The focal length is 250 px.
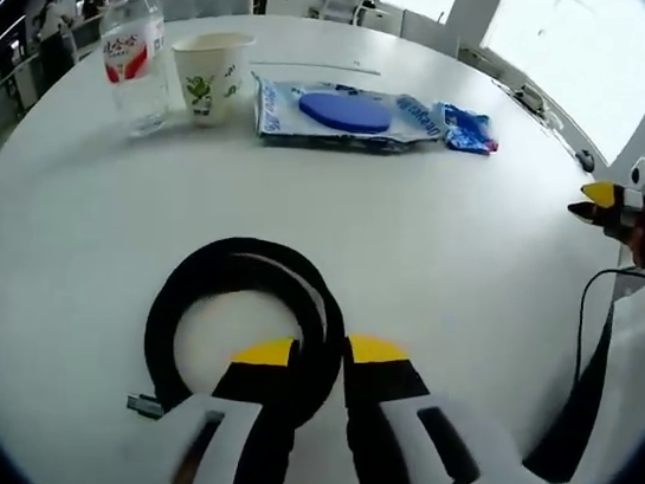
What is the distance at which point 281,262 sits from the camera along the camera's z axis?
5.53 inches

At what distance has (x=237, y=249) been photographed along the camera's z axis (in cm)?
13.7

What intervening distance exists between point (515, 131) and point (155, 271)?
0.725 m

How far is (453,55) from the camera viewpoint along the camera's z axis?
102.0 cm

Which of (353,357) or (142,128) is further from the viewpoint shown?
(142,128)

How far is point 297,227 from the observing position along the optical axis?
0.163 m

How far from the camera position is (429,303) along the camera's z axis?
6.05 inches

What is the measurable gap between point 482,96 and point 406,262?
2.285 ft

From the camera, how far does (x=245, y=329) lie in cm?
12.4

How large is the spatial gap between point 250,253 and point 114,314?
0.096m

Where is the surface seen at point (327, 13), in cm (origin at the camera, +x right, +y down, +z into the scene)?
(6.1, -268.4, 203.7)

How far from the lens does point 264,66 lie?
0.296m

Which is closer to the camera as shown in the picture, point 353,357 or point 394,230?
point 353,357

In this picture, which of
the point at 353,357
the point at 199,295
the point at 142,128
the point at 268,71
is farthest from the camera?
the point at 268,71

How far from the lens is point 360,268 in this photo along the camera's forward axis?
6.20 inches

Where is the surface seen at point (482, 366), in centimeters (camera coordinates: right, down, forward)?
(11.3, 9.0, 13.5)

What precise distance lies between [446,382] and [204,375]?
14.2 cm
